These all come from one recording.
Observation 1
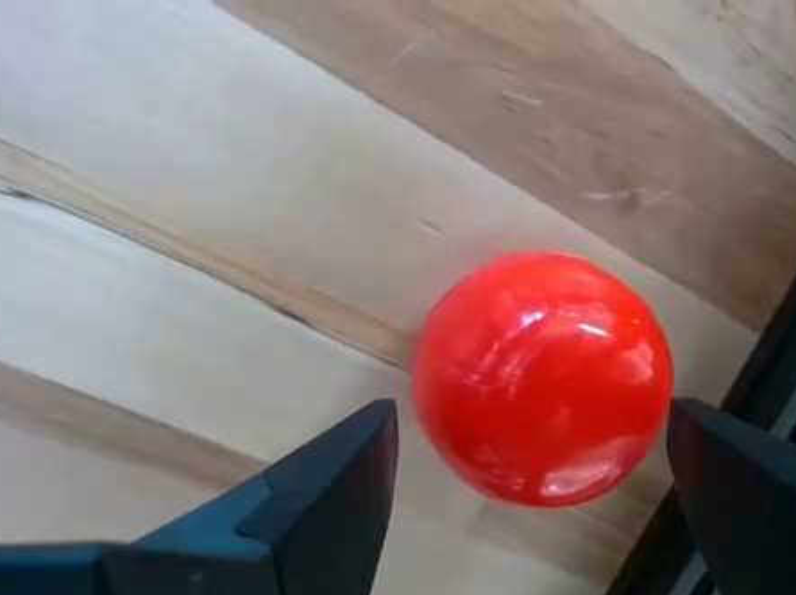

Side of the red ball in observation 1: right.
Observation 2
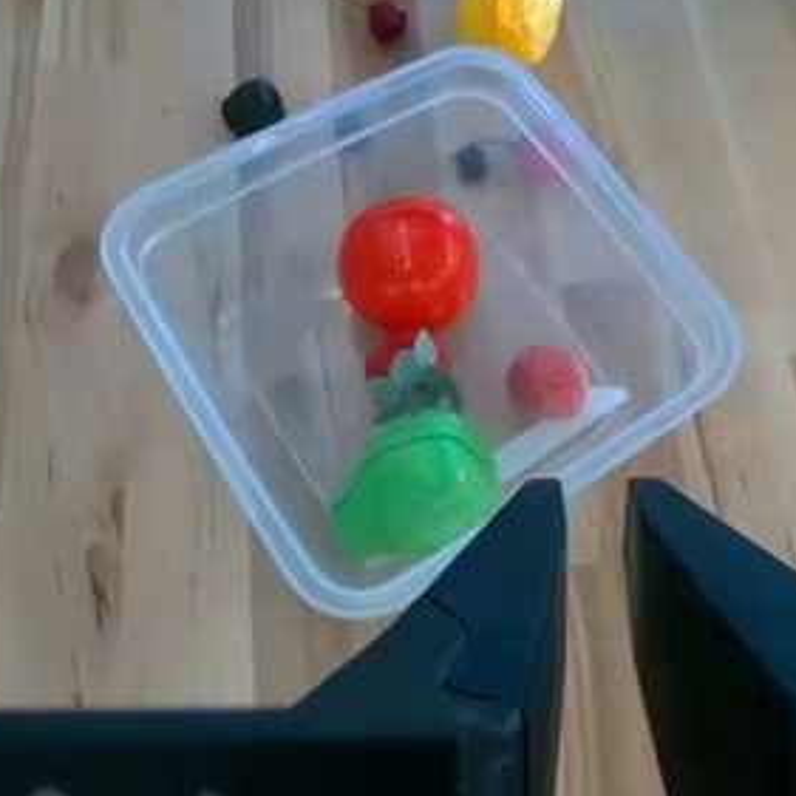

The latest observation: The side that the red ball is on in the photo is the right.
